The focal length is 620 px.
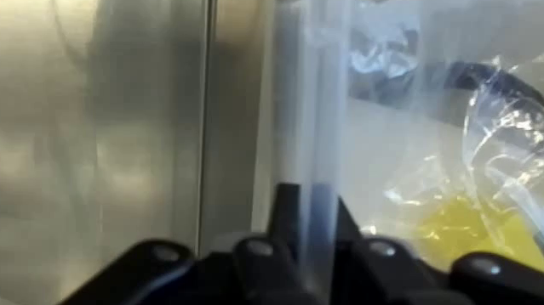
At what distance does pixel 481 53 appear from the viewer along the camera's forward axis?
244 millimetres

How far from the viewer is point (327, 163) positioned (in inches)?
5.63

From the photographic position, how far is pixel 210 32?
1.334 feet

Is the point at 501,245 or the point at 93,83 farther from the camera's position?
the point at 93,83

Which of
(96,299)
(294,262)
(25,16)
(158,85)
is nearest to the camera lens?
(96,299)

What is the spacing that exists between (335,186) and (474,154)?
0.390ft

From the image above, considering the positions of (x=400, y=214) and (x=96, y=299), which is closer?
(x=96, y=299)

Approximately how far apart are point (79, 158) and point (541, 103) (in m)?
0.277

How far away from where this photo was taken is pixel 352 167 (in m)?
0.229

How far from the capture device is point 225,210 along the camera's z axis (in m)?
0.431

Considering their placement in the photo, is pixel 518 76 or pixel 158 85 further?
pixel 158 85

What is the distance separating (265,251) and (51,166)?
313 millimetres

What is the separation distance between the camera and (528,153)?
0.839 ft

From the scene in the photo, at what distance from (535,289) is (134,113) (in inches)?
12.74

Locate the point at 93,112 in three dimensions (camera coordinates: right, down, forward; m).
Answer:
(-0.118, -0.027, 0.400)

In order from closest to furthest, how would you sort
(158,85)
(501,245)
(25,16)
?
(501,245) < (25,16) < (158,85)

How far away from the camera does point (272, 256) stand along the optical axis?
0.413 ft

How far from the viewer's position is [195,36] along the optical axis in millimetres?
402

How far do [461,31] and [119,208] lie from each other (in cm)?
26.9

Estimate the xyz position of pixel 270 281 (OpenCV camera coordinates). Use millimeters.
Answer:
(-1, 23, 114)

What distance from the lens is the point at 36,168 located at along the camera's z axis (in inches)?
15.84

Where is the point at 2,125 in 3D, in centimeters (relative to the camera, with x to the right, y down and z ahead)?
(-17.5, -1.8, 38.8)
